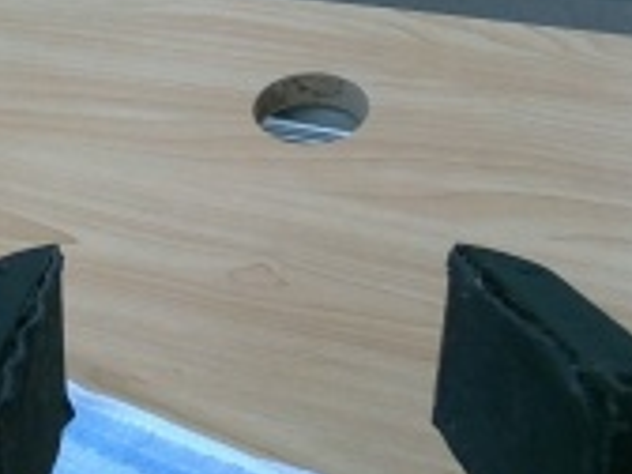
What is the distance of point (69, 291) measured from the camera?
11.35 inches

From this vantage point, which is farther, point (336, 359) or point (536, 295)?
point (336, 359)

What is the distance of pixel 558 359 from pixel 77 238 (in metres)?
0.255

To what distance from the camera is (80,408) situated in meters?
0.225

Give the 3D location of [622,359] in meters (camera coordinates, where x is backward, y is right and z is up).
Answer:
(-0.078, 0.027, -0.011)

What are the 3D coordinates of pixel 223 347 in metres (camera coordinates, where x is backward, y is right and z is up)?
(-0.271, -0.031, -0.037)

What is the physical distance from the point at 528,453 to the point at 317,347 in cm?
18.9

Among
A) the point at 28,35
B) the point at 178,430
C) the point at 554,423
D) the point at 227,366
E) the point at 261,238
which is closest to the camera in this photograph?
the point at 554,423

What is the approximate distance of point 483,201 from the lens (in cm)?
31.9

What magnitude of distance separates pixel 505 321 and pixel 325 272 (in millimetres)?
206

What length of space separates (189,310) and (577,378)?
0.711ft

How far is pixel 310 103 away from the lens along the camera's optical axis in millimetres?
369

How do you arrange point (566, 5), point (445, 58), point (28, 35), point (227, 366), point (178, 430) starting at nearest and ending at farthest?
point (178, 430) → point (227, 366) → point (445, 58) → point (28, 35) → point (566, 5)

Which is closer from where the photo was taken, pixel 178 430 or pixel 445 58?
pixel 178 430

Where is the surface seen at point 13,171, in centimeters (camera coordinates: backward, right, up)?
(-33.5, -12.9, 2.8)

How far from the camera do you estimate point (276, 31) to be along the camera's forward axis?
401 mm

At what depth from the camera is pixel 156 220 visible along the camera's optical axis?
1.030 ft

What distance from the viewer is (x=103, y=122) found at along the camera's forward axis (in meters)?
0.357

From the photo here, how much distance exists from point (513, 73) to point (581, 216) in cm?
8.8

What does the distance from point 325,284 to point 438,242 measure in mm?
45

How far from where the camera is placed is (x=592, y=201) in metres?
0.318

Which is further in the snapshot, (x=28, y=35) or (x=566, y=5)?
(x=566, y=5)

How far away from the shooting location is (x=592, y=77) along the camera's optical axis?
1.215 ft
